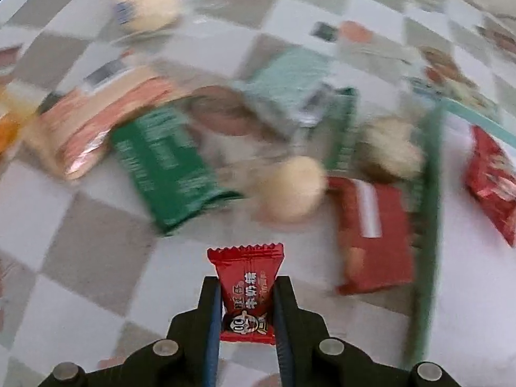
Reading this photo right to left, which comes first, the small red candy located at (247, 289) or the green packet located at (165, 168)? The small red candy.
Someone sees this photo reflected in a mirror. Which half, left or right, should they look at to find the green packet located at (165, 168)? Right.
